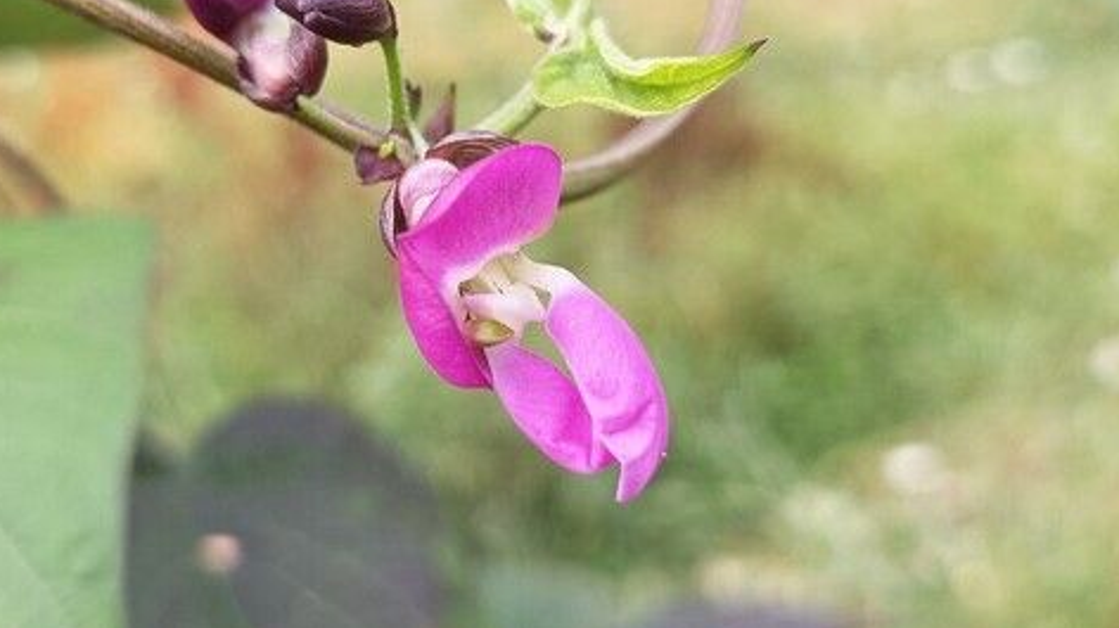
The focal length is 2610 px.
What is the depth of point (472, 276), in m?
0.19
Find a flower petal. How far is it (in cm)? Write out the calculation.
Location: (610, 380)
Endpoints: (565, 271), (650, 479)
Span in the image = √((650 − 565)² + (479 − 271)²) = 225 px
Real span ≈ 1.6 cm
Distance from the camera = focal length × real span ÷ span in the image = 2610 × 1.6 ÷ 225 = 18.6 cm
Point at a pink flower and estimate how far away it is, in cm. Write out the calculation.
Location: (510, 299)
Endpoints: (420, 162), (643, 484)
Span in the image = √((643 − 420)² + (484 − 162)²) = 392 px
Real span ≈ 2.8 cm
Distance from the camera = focal length × real span ÷ span in the image = 2610 × 2.8 ÷ 392 = 18.6 cm
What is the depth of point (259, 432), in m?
0.36
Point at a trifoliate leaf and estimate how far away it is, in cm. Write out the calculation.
Location: (631, 77)
Endpoints: (534, 79), (747, 62)
Span in the image = √((747 − 534)² + (79 − 62)²) = 214 px
Real span ≈ 1.6 cm
Distance from the camera = focal length × real span ÷ span in the image = 2610 × 1.6 ÷ 214 = 19.5 cm
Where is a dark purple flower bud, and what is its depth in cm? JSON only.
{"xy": [340, 10], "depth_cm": 19.1}
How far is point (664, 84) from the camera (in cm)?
18.9
